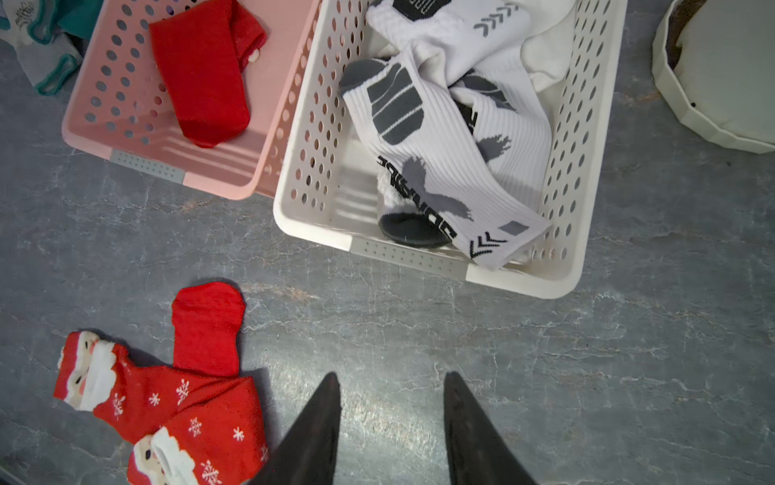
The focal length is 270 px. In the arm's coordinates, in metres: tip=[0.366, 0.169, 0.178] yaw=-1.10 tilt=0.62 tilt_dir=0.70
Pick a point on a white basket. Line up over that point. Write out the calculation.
White basket: at (327, 187)
Where the gripper would land: (419, 319)
Error right in the picture ≈ -0.085 m
Error up in the picture ≈ 0.116 m
Picture right, in the arm's axes = (cos(yaw), sin(yaw)) = (cos(-1.10), sin(-1.10)) = (0.454, -0.891)
Picture up, in the arm's axes = (-sin(yaw), cos(yaw)) = (0.891, 0.454)
Move = error right × picture right + error up × picture up = -0.085 × (0.454, -0.891) + 0.116 × (0.891, 0.454) = (0.065, 0.128) m
Target = tip + move = (0.366, 0.169) + (0.065, 0.128) = (0.431, 0.297) m
Distance to move = √(0.065² + 0.128²) = 0.144 m
Lined up before the move (within 0.02 m)? 0.144 ≥ 0.02, so no
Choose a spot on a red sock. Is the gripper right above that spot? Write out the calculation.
Red sock: at (208, 307)
Where the gripper would land: (419, 319)
Error right in the picture ≈ -0.226 m
Error up in the picture ≈ 0.005 m
Picture right, in the arm's axes = (cos(yaw), sin(yaw)) = (cos(-1.10), sin(-1.10)) = (0.454, -0.891)
Picture up, in the arm's axes = (-sin(yaw), cos(yaw)) = (0.891, 0.454)
Move = error right × picture right + error up × picture up = -0.226 × (0.454, -0.891) + 0.005 × (0.891, 0.454) = (-0.098, 0.204) m
Target = tip + move = (0.366, 0.169) + (-0.098, 0.204) = (0.268, 0.373) m
Distance to move = √((-0.098)² + 0.204²) = 0.226 m
Lined up (within 0.02 m)? 0.226 ≥ 0.02, so no
